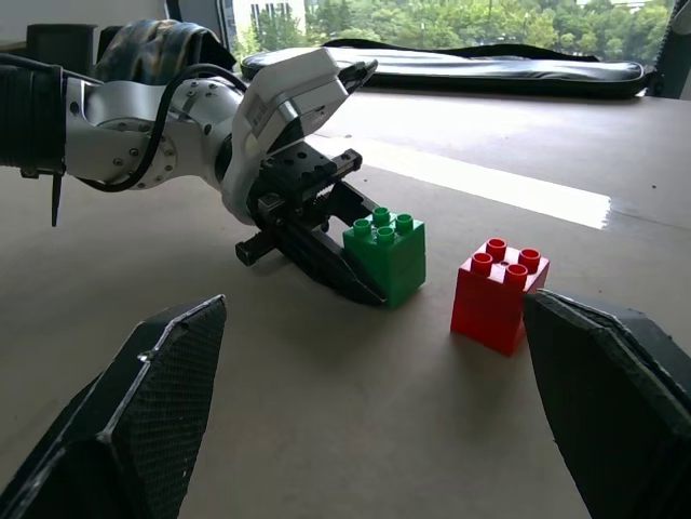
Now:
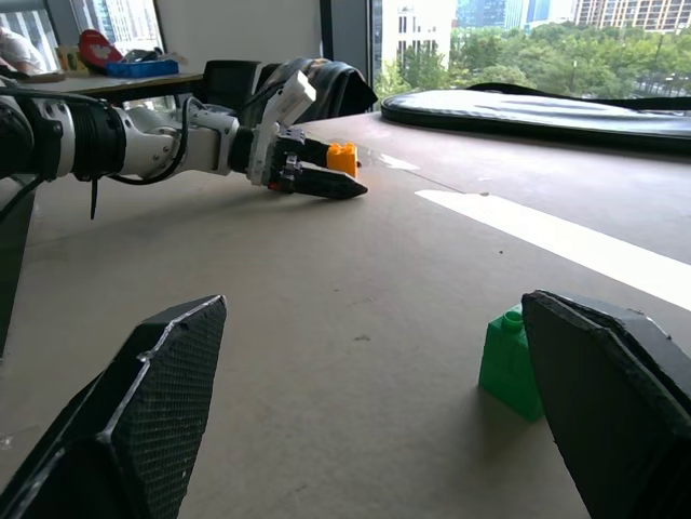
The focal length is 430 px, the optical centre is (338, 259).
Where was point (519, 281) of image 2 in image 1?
[385, 200]
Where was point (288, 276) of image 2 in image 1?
[165, 226]
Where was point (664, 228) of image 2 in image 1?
[497, 148]
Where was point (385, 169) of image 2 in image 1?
hidden
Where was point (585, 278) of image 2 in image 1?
[438, 191]
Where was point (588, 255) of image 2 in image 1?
[440, 174]
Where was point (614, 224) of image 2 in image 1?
[459, 148]
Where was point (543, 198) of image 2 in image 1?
[400, 134]
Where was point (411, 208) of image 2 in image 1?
hidden
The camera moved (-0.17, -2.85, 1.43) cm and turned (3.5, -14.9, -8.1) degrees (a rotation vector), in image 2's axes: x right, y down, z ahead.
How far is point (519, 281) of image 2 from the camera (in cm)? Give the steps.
Same point in image 1: (385, 200)
Lens distortion: small
Corrected for the turn = (385, 200) rotated by (-3.5, 14.9, 8.1) degrees = (510, 239)
Parallax in y = 239 - 281 = -42 px
Pixels from centre = 239 - 259 = -20 px
Depth = (focal length * move down - pixels from centre * move ahead) / parallax = (430 * (-2.85) - (-20) * 1.43) / (-42) = (-1225.5 - (-28.6)) / (-42) = -1196.9 / (-42) = 28.5 cm
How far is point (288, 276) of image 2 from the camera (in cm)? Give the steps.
Same point in image 1: (165, 226)
Lens distortion: small
Corrected for the turn = (165, 226) rotated by (-3.5, 14.9, 8.1) degrees = (289, 239)
Parallax in y = 239 - 276 = -37 px
Pixels from centre = 239 - 259 = -20 px
Depth = (focal length * move down - pixels from centre * move ahead) / parallax = (430 * (-2.85) - (-20) * 1.43) / (-37) = (-1225.5 - (-28.6)) / (-37) = -1196.9 / (-37) = 32.3 cm
